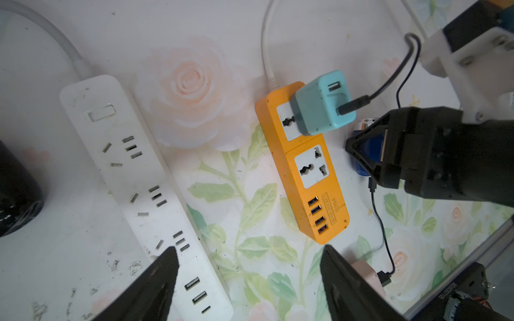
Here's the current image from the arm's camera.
Q: how much distance between gripper fingers and the teal adapter
Give it in cm. Roughly is fine.
A: 11 centimetres away.
Q: How far must the fingertips go to be at the orange strip? Give it in cm. Roughly is fine.
A: 11 centimetres in a straight line.
